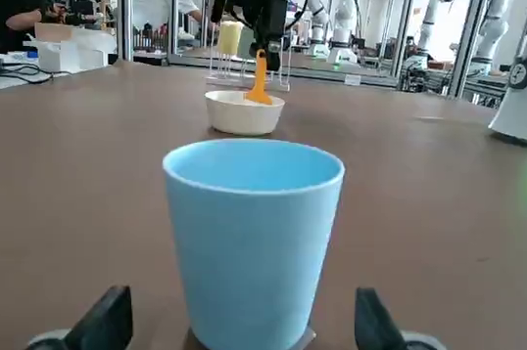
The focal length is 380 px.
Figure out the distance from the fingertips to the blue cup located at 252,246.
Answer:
approx. 32 millimetres
